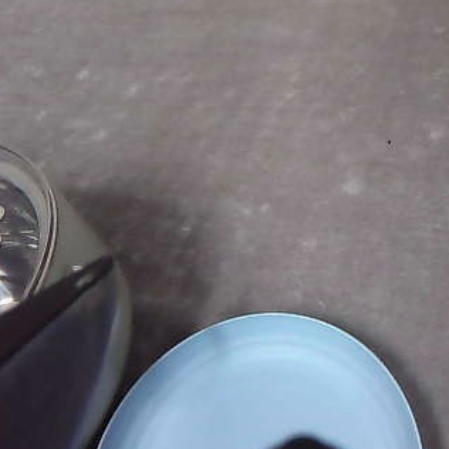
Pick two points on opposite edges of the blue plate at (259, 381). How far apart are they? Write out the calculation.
Actual size: about 18.1 cm
Edges: (122, 402), (405, 402)
Apparent size = 405 - 122 = 283 px
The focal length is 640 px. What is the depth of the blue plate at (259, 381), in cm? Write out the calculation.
Distance = focal length * actual size / apparent size = 640 * 18.1 / 283 = 40.9 cm
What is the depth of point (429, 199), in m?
0.506
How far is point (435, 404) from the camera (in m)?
0.398
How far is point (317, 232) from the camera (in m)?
0.508
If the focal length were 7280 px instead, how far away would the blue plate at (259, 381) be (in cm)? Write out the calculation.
Distance = focal length * actual size / apparent size = 7280 * 18.1 / 283 = 465.6 cm
